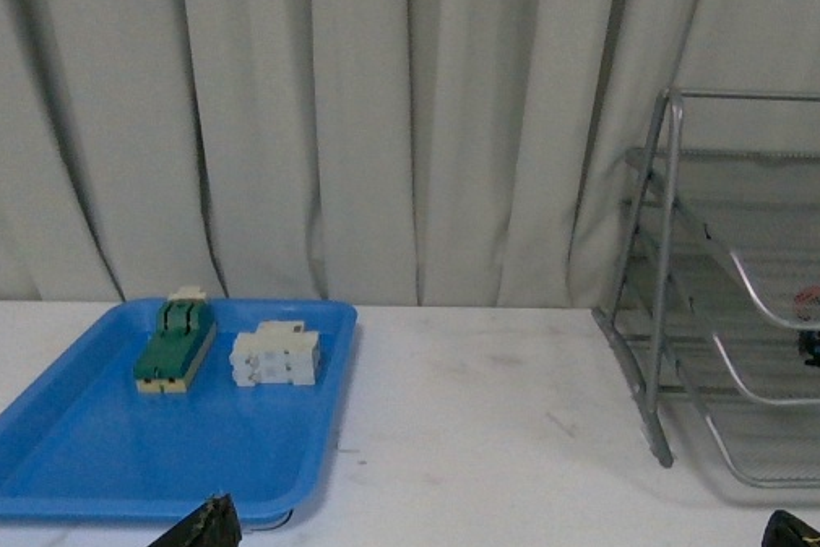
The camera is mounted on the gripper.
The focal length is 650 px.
(1) the white blocky component at (278, 351) how wide
Report lengths in inches. Tell me briefly.
Solution: The white blocky component at (278, 351) has a width of 3.2 in.
(2) Find the true width of the green terminal block at (169, 359). Report lengths in inches. Tell me briefly.
Solution: The true width of the green terminal block at (169, 359) is 2.0 in.
